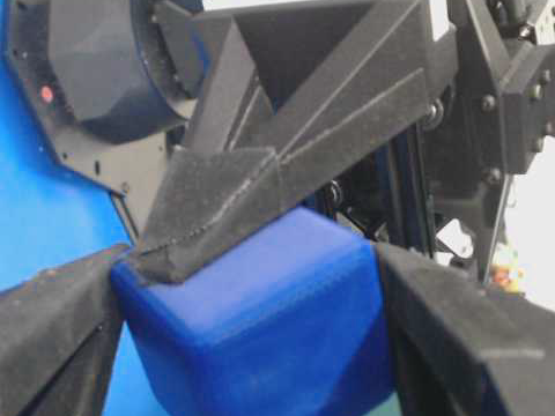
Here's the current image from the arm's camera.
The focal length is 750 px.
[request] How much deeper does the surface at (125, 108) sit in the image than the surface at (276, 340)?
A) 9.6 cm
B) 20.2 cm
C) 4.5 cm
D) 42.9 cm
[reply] D
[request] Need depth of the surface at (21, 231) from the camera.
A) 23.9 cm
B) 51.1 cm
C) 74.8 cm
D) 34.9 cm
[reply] B
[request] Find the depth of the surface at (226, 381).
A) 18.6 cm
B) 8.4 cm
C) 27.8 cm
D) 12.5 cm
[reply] D
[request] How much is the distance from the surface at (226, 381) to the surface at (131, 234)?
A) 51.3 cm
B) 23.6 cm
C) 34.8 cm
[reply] A
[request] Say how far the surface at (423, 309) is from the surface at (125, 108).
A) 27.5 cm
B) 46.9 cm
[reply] B
